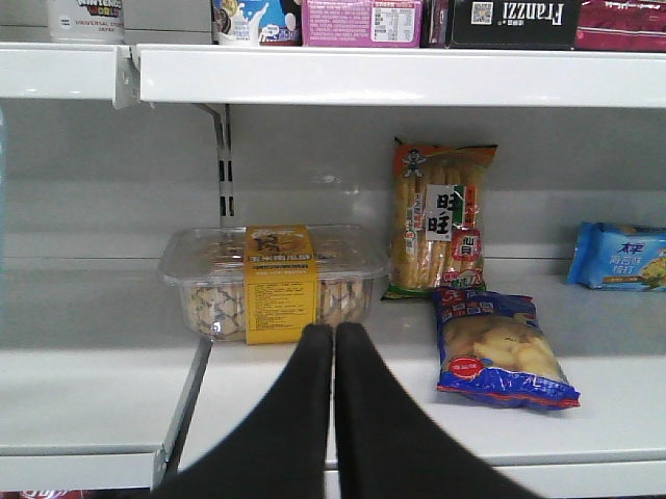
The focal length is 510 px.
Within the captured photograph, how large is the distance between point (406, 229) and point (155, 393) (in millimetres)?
347

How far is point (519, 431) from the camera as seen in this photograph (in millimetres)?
437

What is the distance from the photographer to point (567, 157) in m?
0.710

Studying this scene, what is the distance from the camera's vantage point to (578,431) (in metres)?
0.440

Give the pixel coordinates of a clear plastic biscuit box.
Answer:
(276, 282)

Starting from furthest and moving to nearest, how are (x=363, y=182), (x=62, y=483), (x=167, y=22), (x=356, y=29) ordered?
(x=363, y=182) > (x=167, y=22) > (x=62, y=483) > (x=356, y=29)

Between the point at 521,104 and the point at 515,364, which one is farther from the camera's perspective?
the point at 515,364

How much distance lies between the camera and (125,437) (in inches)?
16.74

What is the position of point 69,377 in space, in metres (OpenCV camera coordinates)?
(-0.254, 0.138, 0.500)

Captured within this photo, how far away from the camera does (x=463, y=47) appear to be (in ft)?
1.081

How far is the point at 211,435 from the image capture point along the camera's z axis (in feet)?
1.404

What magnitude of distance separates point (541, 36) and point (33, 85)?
0.312m

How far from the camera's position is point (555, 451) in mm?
417

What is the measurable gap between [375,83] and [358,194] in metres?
0.419

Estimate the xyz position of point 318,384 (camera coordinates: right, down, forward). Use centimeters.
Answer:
(-0.2, 2.6, 8.8)

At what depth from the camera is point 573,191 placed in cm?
72.8

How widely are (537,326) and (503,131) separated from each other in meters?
0.283

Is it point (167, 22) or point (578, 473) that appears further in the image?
point (167, 22)
